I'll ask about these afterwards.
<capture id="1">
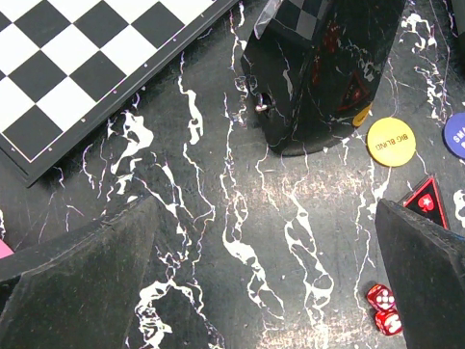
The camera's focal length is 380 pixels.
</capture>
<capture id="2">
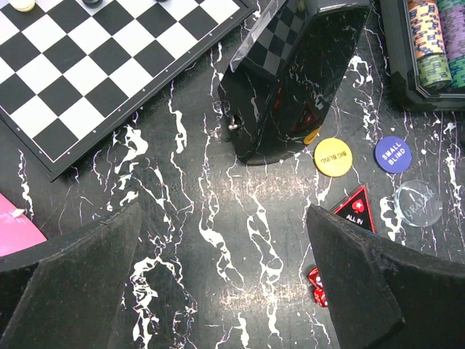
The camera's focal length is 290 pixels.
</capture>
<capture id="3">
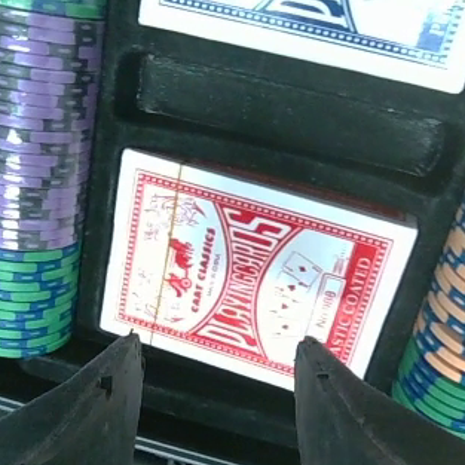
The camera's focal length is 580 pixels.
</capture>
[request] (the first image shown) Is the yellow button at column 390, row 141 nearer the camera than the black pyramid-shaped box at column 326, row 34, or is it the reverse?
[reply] the black pyramid-shaped box
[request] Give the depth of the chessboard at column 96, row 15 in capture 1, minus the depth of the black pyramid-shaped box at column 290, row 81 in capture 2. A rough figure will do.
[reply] 14 centimeters
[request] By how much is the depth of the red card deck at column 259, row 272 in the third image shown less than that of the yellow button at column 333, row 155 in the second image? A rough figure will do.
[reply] 16 centimeters
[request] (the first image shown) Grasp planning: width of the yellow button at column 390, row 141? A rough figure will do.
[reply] 5 centimeters
